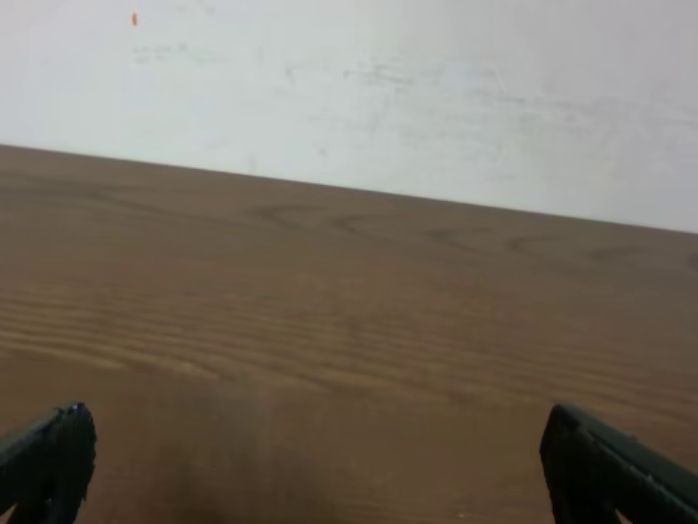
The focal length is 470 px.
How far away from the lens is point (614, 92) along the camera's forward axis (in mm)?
579

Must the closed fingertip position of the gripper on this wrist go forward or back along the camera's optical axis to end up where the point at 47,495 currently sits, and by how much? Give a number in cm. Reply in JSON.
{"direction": "back", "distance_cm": 1.7}

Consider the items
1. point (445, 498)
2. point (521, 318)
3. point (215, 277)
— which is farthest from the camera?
point (521, 318)

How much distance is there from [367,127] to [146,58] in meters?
0.273

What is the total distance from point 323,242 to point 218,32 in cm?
26.8

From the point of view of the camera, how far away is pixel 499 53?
0.548 meters

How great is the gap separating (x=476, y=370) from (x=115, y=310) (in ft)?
0.921

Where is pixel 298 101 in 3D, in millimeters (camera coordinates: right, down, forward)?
(-61, -193, 564)

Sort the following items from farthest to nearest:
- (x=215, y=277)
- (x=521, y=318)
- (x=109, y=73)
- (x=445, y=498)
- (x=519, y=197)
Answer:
1. (x=519, y=197)
2. (x=109, y=73)
3. (x=521, y=318)
4. (x=215, y=277)
5. (x=445, y=498)

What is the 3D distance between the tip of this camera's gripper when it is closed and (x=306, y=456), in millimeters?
200

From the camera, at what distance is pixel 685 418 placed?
36.7 cm

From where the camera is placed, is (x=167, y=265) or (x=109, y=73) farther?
(x=109, y=73)

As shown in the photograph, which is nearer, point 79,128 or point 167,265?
point 167,265

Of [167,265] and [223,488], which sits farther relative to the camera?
[167,265]

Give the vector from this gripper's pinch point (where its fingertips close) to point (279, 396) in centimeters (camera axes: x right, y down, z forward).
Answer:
(-3.8, 5.5, 21.6)

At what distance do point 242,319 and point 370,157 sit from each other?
0.317 metres

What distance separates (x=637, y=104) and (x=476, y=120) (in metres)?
0.191

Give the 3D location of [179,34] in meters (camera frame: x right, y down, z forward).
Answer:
(-0.193, -0.258, 0.520)

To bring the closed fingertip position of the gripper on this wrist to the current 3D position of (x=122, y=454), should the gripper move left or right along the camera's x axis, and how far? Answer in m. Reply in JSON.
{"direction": "left", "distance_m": 0.118}

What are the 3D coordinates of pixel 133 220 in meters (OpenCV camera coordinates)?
(-0.221, -0.042, 0.466)

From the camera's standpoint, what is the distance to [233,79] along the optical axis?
54.8 centimetres

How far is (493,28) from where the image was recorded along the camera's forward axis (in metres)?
0.533

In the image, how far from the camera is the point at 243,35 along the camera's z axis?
1.719 feet

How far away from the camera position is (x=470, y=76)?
1.835ft

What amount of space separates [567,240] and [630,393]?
26.4 centimetres

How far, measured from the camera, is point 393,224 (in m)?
0.556

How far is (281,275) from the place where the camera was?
42.9cm
